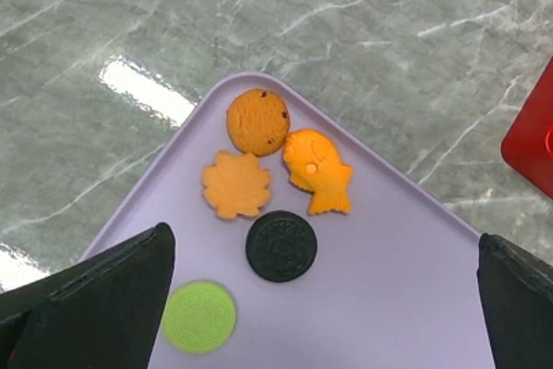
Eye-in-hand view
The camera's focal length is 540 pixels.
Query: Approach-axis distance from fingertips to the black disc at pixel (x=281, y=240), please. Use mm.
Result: 106 mm in the pointing direction.
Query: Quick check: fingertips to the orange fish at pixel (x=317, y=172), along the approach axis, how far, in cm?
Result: That'd be 14.4 cm.
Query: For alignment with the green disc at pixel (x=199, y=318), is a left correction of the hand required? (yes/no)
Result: Yes.
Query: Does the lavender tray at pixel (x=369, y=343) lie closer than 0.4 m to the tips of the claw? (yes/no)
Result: Yes.
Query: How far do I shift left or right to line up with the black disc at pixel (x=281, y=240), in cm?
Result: I'd say 3.6 cm left.
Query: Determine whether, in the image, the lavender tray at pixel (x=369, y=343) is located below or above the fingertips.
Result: In the image, the lavender tray at pixel (x=369, y=343) is below the fingertips.
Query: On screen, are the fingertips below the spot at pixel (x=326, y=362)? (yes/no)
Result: No.
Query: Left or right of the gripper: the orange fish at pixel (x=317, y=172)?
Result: Easy: left.
